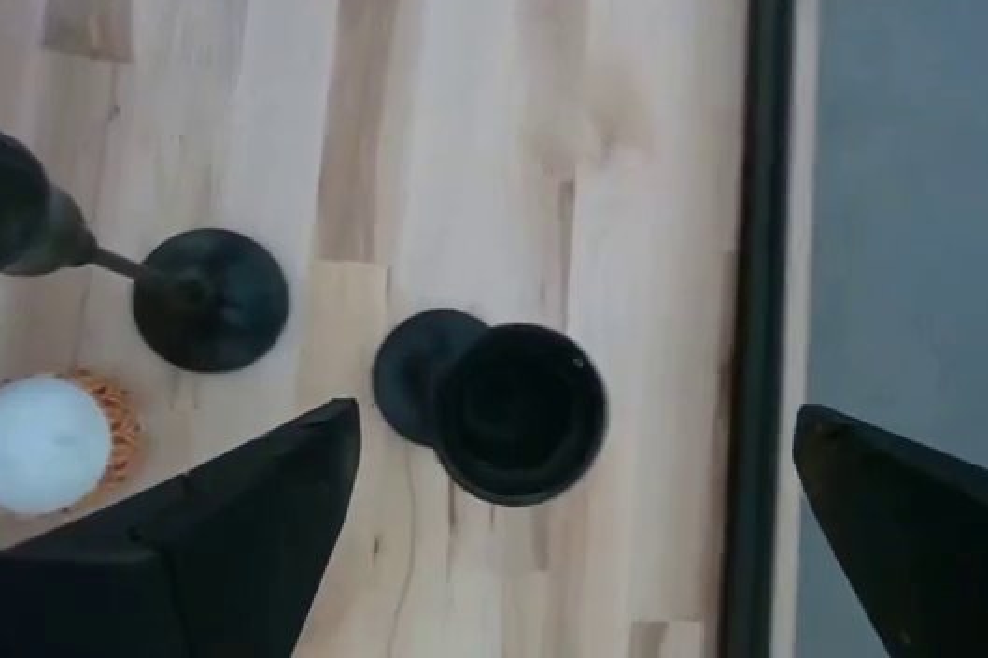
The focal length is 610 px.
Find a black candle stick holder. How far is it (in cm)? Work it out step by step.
Location: (488, 389)
Edges: (440, 460), (549, 330)
Span in pixels = sqrt((549 - 440)^2 + (460 - 330)^2) = 170 px
Actual span: about 3.0 cm
Depth = focal length * actual span / span in pixels = 610 * 3.0 / 170 = 10.8 cm
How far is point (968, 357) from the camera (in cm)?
127.8
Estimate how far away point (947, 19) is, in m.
1.321
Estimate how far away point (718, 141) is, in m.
0.337
